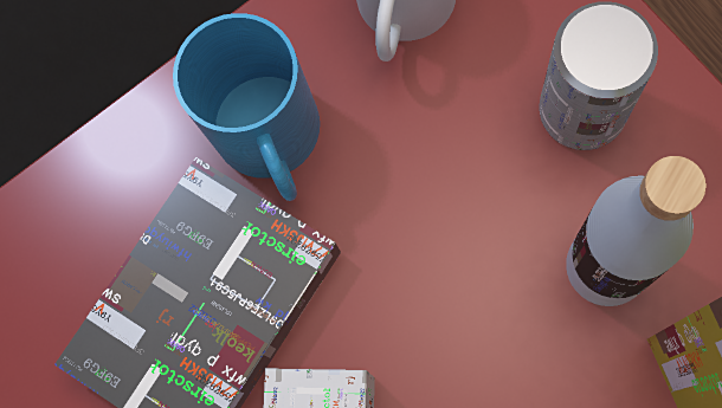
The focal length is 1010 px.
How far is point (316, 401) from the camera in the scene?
655 mm

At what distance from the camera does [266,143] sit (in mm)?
672

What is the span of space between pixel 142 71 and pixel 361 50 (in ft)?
1.992

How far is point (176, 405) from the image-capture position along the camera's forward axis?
0.699 metres

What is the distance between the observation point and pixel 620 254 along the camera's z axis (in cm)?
58.3

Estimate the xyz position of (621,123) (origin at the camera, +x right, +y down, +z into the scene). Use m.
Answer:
(0.184, -0.057, 0.711)

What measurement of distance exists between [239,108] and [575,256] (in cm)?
28.1

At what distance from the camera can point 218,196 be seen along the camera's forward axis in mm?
732

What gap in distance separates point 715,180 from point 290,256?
31.6 centimetres

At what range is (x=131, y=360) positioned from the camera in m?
0.709

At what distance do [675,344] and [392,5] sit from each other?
0.967ft

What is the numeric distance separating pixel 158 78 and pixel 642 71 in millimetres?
372

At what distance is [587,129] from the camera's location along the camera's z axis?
701 mm

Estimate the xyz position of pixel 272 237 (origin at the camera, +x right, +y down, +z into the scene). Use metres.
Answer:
(-0.063, 0.024, 0.721)

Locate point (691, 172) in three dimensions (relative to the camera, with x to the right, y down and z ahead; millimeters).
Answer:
(167, -16, 508)

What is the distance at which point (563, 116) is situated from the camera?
0.698 meters

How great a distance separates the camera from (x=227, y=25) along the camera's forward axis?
0.689 meters
